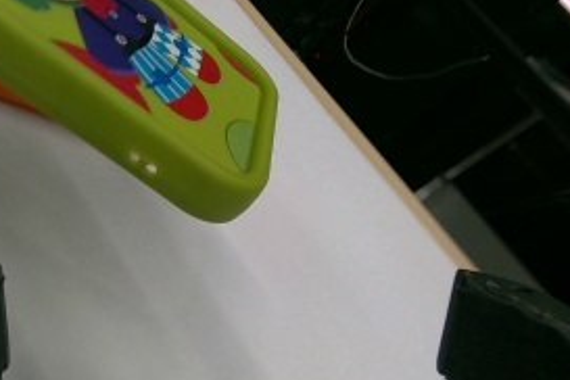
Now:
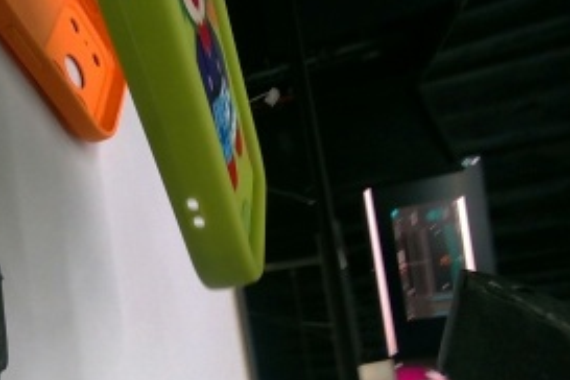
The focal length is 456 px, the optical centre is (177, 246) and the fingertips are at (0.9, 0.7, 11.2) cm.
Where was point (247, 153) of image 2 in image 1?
[237, 74]
